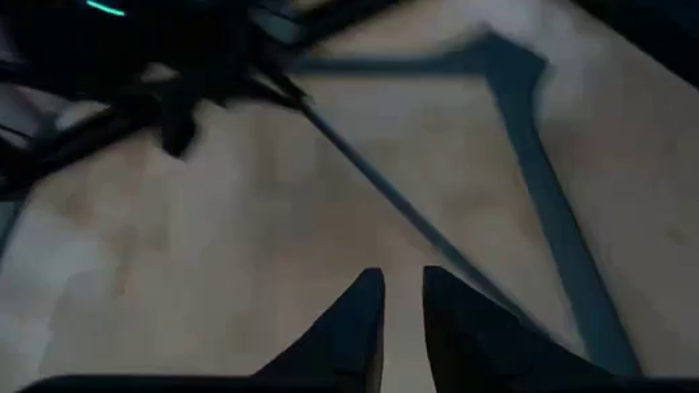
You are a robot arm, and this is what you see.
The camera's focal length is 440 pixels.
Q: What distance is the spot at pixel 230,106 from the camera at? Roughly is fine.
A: 56 centimeters.
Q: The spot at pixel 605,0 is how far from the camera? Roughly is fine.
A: 40 centimeters.
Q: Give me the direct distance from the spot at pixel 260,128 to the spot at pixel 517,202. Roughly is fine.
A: 31 centimeters.
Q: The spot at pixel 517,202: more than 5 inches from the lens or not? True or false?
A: True.
